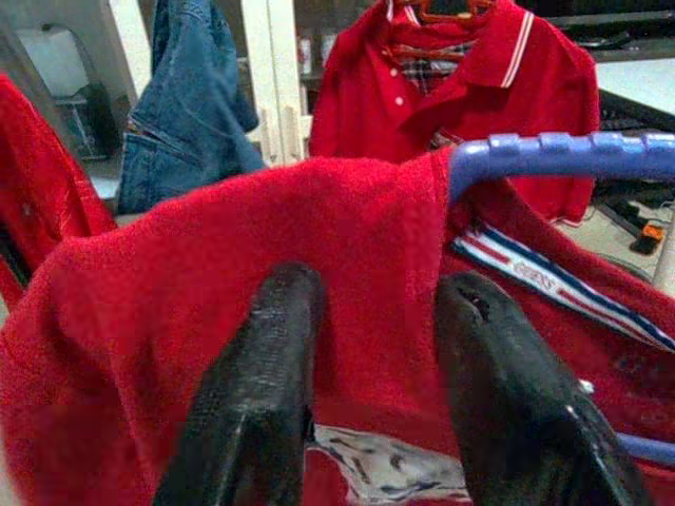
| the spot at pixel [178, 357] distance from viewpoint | 11.7cm. |
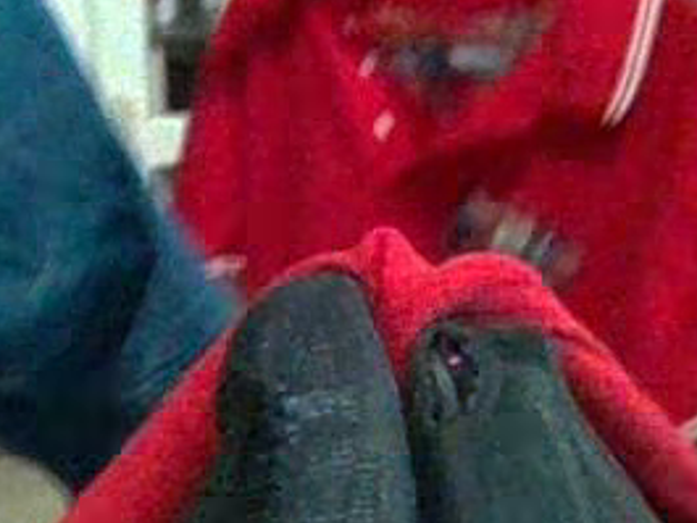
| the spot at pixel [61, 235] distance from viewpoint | 52.0cm. |
